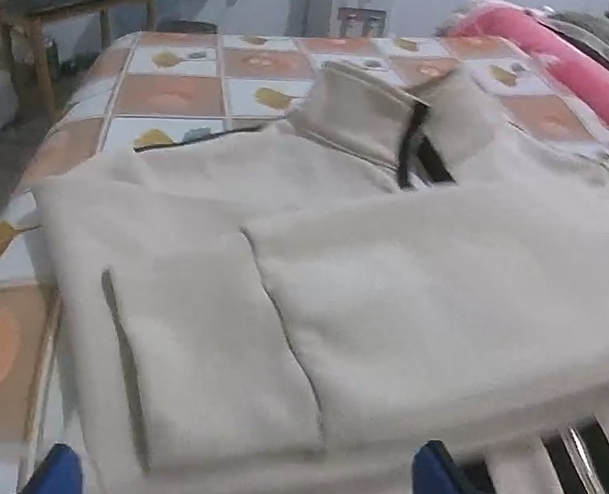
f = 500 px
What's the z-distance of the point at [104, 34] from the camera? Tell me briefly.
Maybe 152.8cm.
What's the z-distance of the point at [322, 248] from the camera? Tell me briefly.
Maybe 24.8cm.
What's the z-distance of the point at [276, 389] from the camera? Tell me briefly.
Maybe 18.1cm.
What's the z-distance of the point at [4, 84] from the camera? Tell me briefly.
Maybe 131.8cm.
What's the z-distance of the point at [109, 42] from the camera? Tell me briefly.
Maybe 157.4cm.
